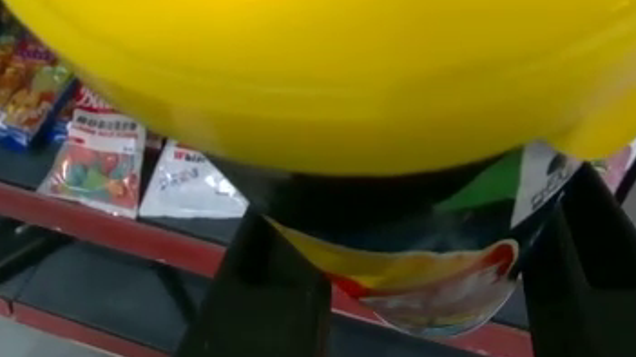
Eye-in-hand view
Q: Compare the depth of the point at (6, 256) and the point at (162, 183); which is closer to the camera? Tell me briefly.
A: The point at (162, 183).
Q: If I drew a straight line from the point at (162, 183) to the point at (479, 348), how long would it be in cm? No need to be exact. Tell me briefly.
A: About 40 cm.
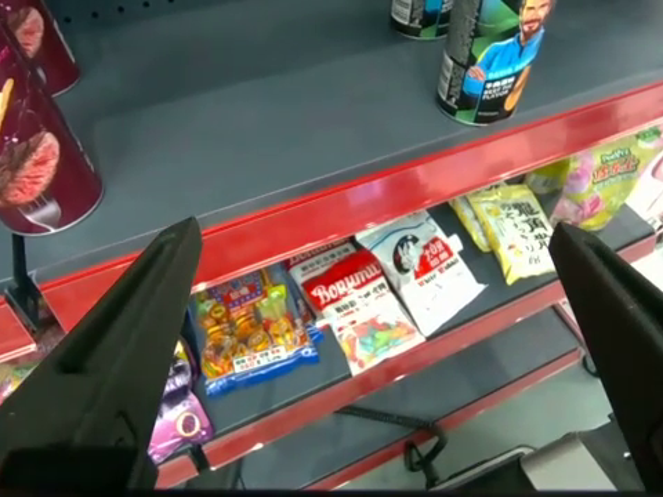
Q: Compare the depth of the point at (568, 343) and the point at (424, 351); which is closer to the camera? Tell me briefly.
A: The point at (424, 351).
Q: If I drew a straight line from the point at (225, 25) to the point at (597, 26), how long would it be in cm? No need to be exact. Tell me briefly.
A: About 37 cm.
